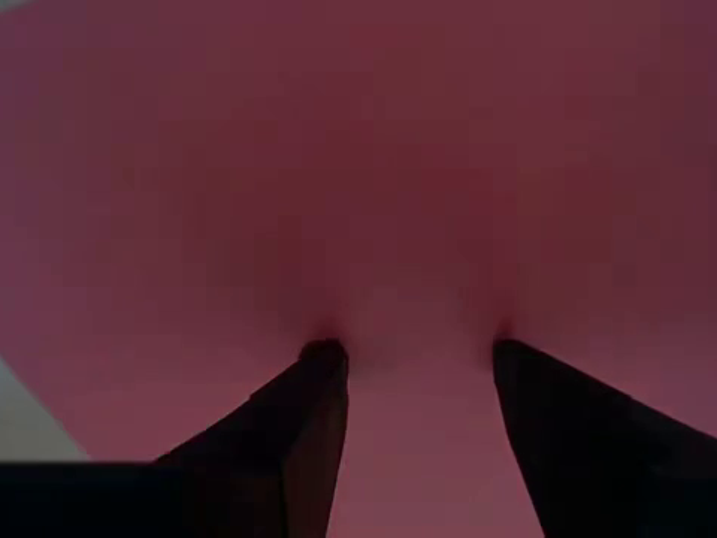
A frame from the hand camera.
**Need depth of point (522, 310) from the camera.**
about 9.8cm

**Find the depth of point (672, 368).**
about 10.4cm

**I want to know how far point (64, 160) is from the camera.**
about 8.6cm

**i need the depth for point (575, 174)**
about 8.4cm

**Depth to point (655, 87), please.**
about 7.6cm

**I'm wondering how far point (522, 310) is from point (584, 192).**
about 2.6cm

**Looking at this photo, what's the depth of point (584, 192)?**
about 8.5cm

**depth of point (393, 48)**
about 7.5cm

